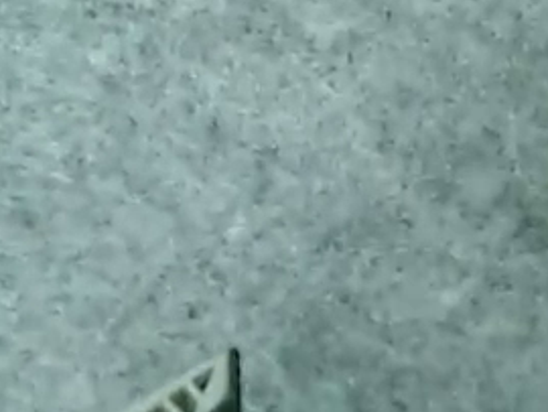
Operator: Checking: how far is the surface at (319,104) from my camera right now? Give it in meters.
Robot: 0.164 meters
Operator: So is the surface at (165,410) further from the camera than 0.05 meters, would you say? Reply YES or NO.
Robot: YES
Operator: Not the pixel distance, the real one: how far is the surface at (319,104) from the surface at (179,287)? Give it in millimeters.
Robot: 41 millimeters
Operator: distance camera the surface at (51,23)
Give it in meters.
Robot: 0.161 meters
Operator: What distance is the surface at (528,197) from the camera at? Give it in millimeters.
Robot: 167 millimeters
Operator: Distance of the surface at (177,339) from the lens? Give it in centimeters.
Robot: 15.5 centimeters
